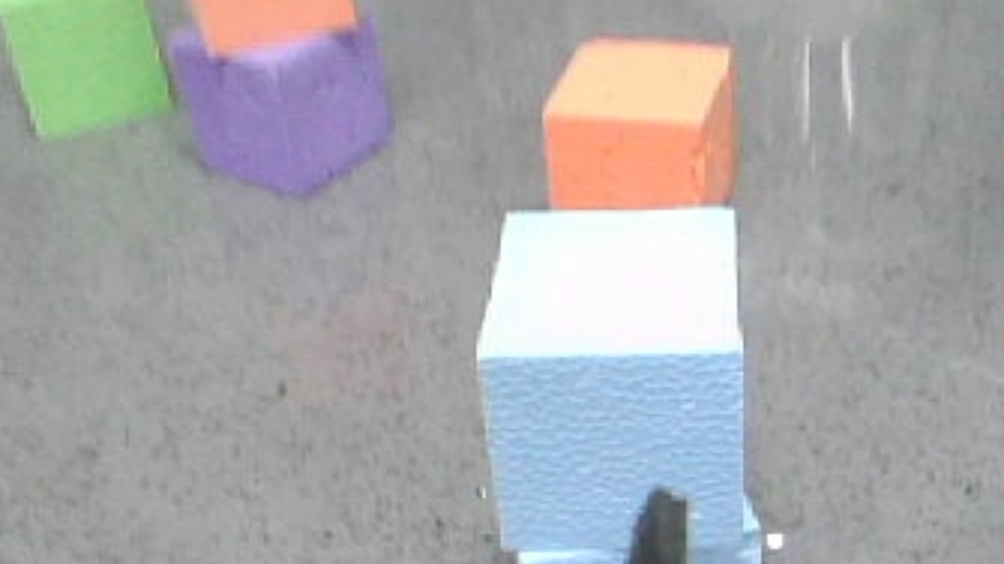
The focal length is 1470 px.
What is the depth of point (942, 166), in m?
0.605
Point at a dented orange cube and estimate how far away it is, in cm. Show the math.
Pixel: (639, 112)
Edge pixels: (546, 124), (732, 124)
Size in the image = 732 − 546 = 186 px
Actual size ≈ 7.2 cm
Distance from the camera = focal length × actual size / size in the image = 1470 × 7.2 / 186 = 56.9 cm
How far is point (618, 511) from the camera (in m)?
0.348
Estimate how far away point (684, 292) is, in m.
0.336
